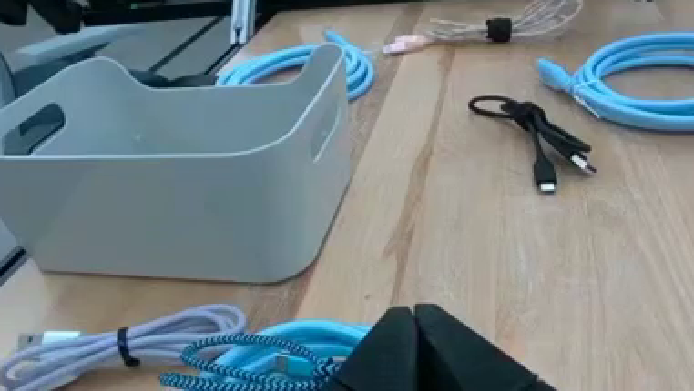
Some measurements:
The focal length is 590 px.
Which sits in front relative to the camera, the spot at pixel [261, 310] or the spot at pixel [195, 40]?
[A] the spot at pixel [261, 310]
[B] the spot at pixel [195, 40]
[A]
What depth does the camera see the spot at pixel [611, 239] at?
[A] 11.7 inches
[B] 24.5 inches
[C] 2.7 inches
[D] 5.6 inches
[A]
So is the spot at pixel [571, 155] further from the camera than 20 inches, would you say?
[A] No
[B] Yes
[A]
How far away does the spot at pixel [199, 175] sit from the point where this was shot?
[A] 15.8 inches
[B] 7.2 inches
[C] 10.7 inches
[C]
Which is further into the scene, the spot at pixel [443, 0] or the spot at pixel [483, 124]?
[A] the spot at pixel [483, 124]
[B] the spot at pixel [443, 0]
[B]
